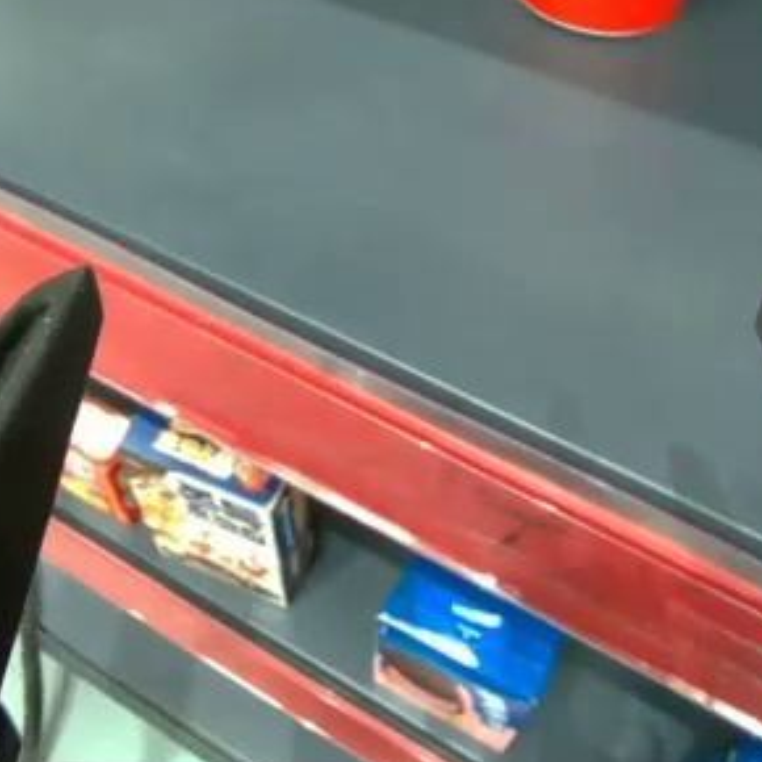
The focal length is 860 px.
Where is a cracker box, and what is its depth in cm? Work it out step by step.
Pixel: (469, 652)
Endpoints: (385, 609), (540, 698)
Apparent size = sqrt((540 - 385)^2 + (698 - 609)^2) = 179 px
Actual size ≈ 9.3 cm
Depth = focal length * actual size / apparent size = 860 * 9.3 / 179 = 44.7 cm
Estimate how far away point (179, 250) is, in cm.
28.1
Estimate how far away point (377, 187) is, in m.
0.299
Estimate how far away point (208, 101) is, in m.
0.321
